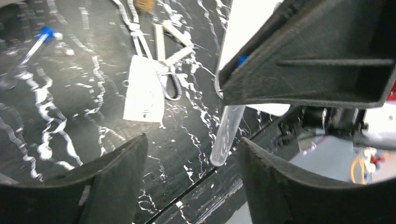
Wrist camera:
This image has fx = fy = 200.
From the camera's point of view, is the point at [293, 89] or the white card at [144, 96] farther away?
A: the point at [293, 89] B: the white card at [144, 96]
B
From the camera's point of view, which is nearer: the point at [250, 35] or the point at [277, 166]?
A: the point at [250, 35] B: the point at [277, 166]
B
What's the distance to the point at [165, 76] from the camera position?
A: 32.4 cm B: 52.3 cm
A
